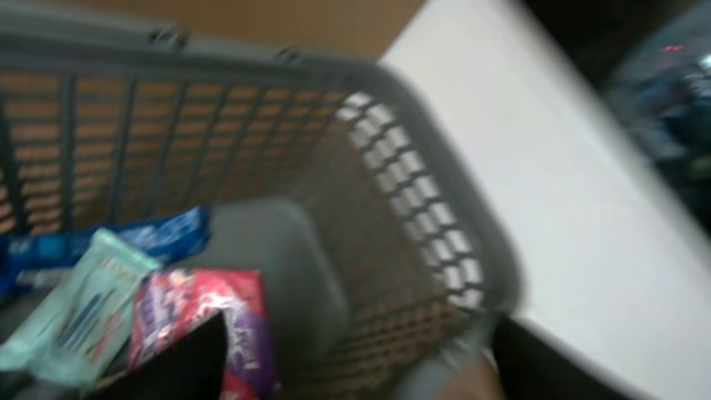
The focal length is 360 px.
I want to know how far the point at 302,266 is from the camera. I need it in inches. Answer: It's 19.8 in away.
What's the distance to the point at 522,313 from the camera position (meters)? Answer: Around 0.570 m.
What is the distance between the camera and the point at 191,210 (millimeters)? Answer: I'd estimate 422 mm.
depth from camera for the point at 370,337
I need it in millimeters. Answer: The depth is 428 mm.
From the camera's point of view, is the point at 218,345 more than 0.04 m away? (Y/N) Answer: Y
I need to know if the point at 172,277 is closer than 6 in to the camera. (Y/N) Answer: N
